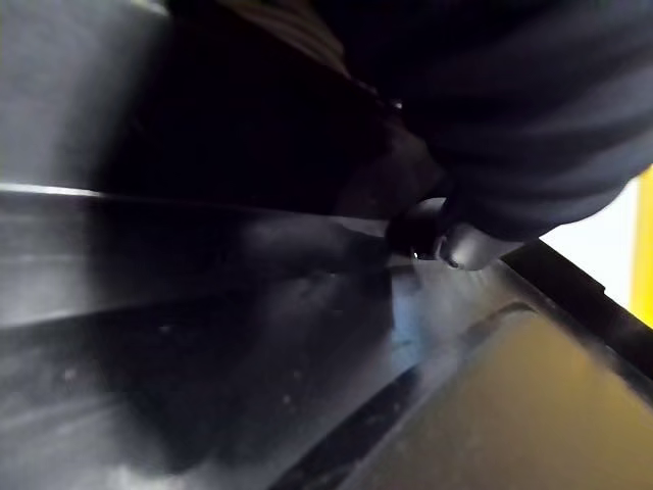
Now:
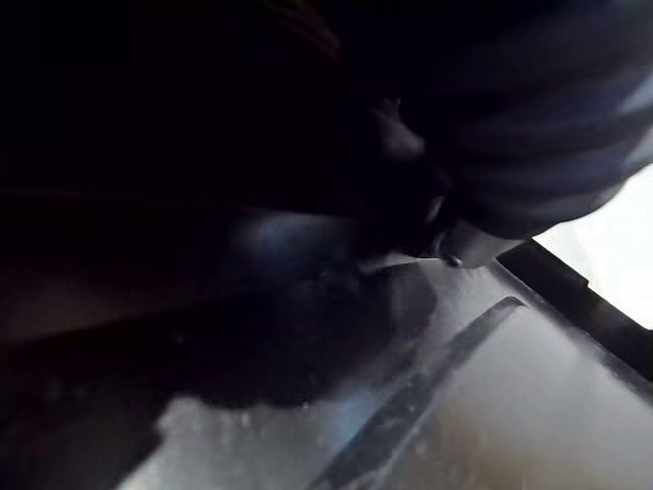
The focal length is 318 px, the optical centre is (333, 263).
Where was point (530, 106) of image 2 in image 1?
on the gripper
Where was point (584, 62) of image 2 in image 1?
on the gripper
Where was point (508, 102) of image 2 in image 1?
on the gripper
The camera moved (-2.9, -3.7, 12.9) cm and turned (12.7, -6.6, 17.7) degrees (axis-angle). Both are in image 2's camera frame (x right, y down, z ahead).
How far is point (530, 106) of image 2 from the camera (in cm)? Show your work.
In image 1: it moves with the camera, so can't triangulate
Estimated depth ≈ 4.9 cm
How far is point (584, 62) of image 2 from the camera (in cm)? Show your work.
In image 1: it moves with the camera, so can't triangulate
Estimated depth ≈ 4.2 cm
